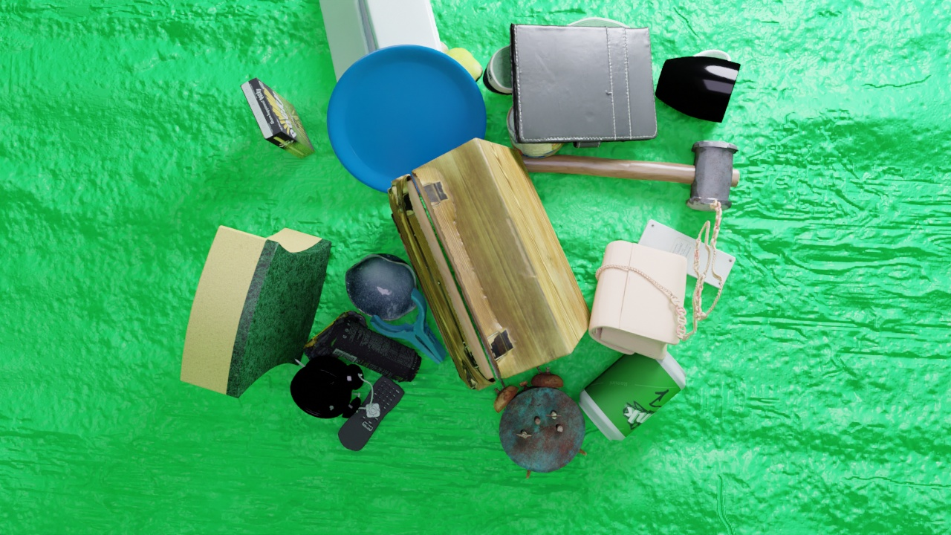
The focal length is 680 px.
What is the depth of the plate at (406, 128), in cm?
97.0
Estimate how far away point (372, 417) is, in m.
1.022
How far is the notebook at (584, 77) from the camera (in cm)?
94.3
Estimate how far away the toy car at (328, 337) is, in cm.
101.9
